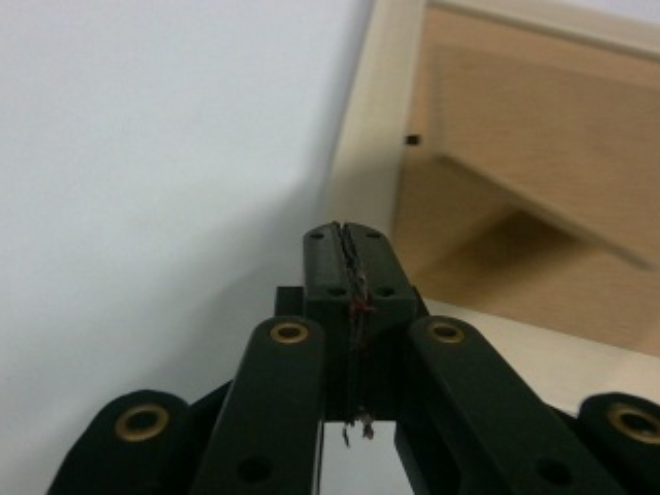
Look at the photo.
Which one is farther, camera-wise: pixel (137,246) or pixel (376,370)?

pixel (137,246)

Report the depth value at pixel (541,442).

2.1 in

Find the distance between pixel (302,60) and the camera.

8.2 in

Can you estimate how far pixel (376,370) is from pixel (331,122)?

5.3 in

